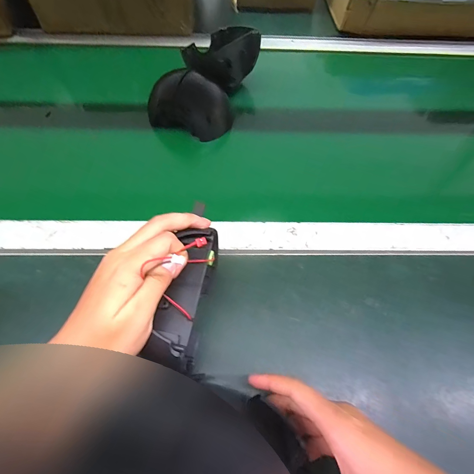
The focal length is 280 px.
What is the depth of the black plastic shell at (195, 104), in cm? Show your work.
Endpoints: (147, 104), (231, 105)
True size ≈ 12.7 cm
Size in the image = √((231 − 147)² + (105 − 104)²) = 84 px
Depth = focal length × true size ÷ size in the image = 280 × 12.7 ÷ 84 = 42.3 cm
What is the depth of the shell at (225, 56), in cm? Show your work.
Endpoints: (181, 49), (239, 87)
True size ≈ 11.8 cm
Size in the image = √((239 − 181)² + (87 − 49)²) = 69 px
Depth = focal length × true size ÷ size in the image = 280 × 11.8 ÷ 69 = 47.9 cm
